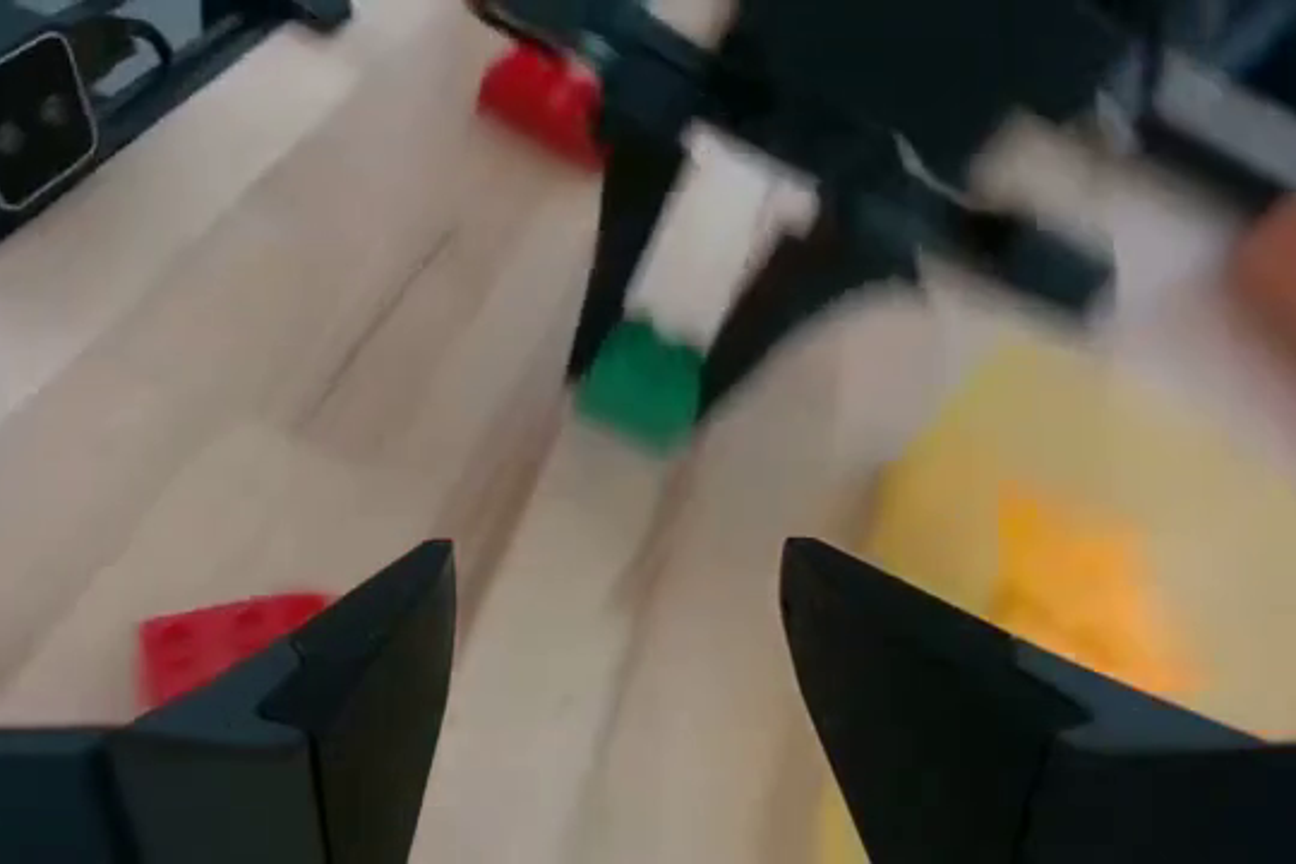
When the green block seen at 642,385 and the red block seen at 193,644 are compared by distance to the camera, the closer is the red block.
